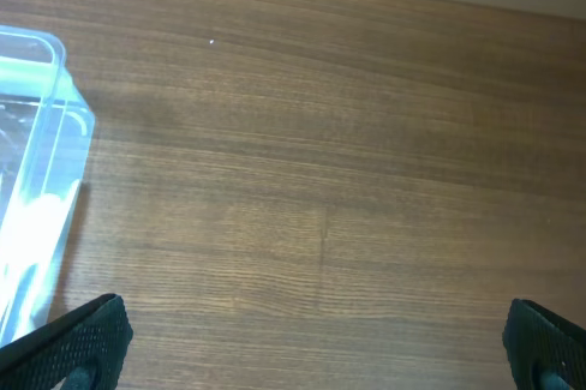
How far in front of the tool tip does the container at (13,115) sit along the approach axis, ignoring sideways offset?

27.8 cm.

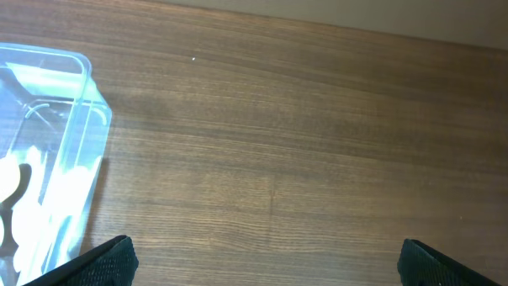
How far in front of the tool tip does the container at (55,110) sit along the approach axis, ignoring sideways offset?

27.8 cm.

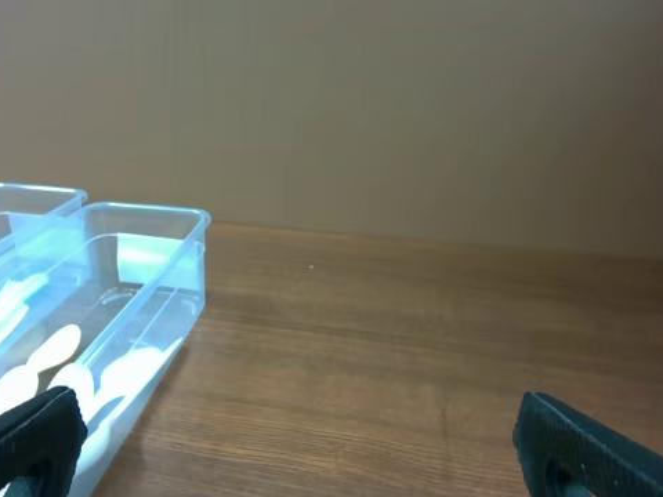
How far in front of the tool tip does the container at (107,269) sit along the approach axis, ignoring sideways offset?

35.1 cm.

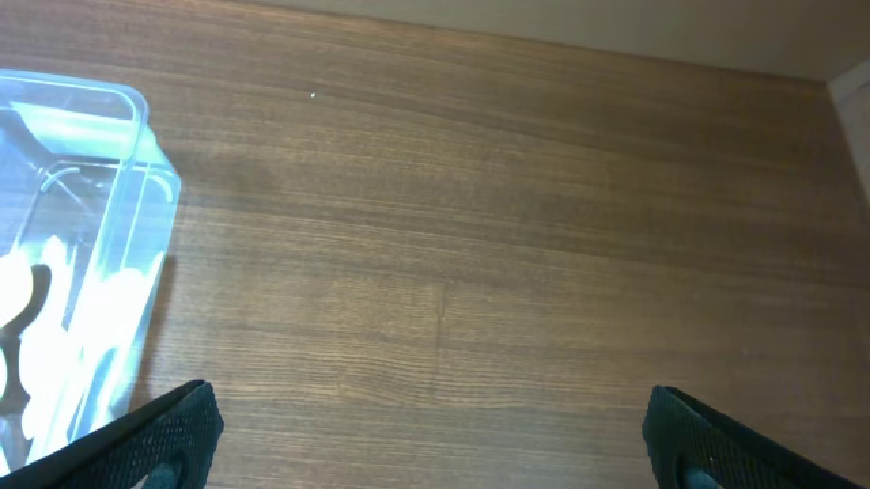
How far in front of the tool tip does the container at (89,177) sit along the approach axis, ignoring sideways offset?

27.9 cm.

